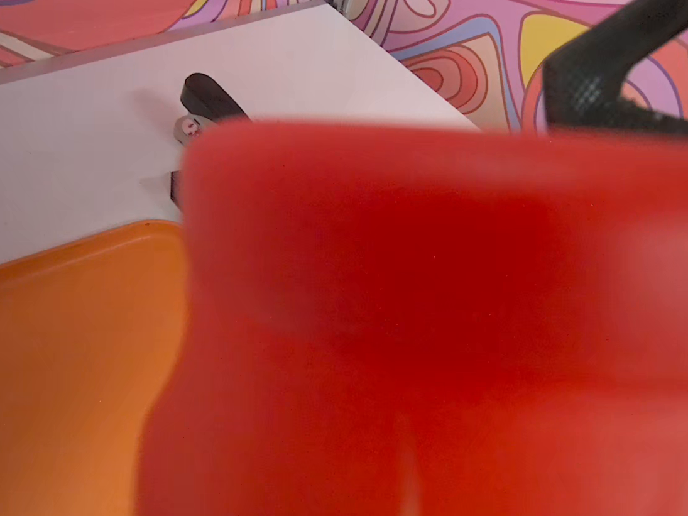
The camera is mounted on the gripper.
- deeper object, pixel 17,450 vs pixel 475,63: pixel 475,63
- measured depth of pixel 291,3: 67.2cm
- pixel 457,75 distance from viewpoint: 66.7cm
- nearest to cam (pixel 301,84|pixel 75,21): pixel 75,21
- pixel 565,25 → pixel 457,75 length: 18.3cm
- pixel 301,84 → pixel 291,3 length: 21.5cm
